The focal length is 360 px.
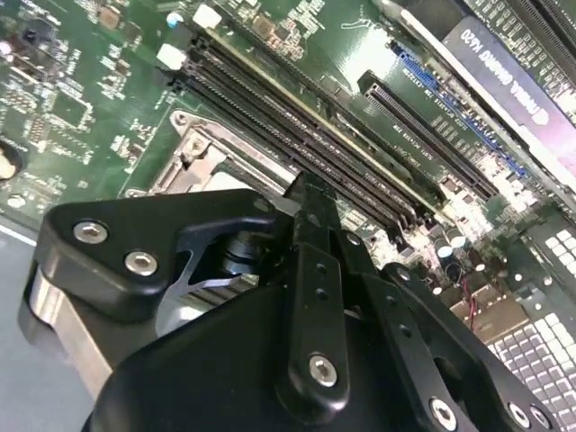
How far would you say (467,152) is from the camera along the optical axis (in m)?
0.179

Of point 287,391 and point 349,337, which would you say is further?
point 349,337

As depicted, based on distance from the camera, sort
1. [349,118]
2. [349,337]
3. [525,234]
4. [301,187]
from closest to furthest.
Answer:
[349,337], [301,187], [349,118], [525,234]

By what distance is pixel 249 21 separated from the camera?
0.482 feet

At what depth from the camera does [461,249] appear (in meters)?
0.217

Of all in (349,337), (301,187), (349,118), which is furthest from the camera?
(349,118)

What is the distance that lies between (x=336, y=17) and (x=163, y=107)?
0.088m

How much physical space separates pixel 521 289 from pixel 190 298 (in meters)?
0.208

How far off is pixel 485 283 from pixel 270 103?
166 mm

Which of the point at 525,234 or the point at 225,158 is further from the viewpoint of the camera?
the point at 525,234

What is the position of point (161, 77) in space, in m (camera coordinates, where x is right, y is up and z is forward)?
(-0.051, 0.055, 0.145)

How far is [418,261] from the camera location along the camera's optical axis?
0.223m

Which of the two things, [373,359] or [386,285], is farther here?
[386,285]

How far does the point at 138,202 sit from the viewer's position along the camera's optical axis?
0.290 feet

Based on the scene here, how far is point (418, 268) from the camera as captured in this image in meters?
0.224

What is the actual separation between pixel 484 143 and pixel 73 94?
0.202 m

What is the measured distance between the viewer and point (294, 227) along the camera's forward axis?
118mm

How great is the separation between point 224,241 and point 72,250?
4.7cm

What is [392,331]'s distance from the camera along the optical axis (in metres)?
0.083

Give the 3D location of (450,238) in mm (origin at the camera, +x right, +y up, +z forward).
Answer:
(94, -14, 205)

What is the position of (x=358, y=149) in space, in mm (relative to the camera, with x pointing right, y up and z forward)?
(35, 31, 175)

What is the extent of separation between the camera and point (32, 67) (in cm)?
14.8

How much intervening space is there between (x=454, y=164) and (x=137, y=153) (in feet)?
0.524
